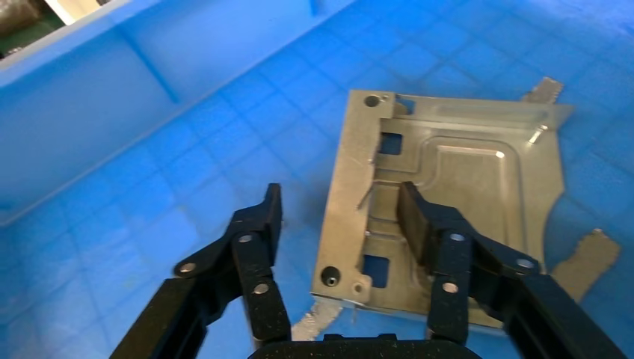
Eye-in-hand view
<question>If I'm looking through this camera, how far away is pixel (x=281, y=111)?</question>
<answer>Pixel (x=281, y=111) sits about 0.260 m away.</answer>
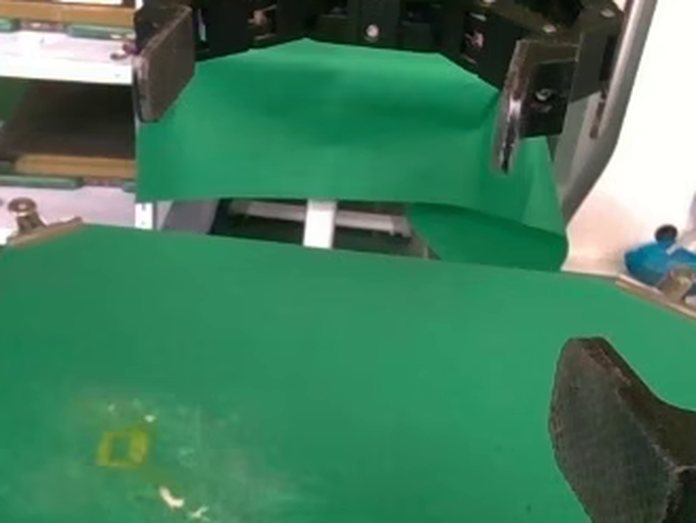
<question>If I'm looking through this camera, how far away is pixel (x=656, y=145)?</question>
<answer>Pixel (x=656, y=145) sits about 2.026 m away.</answer>
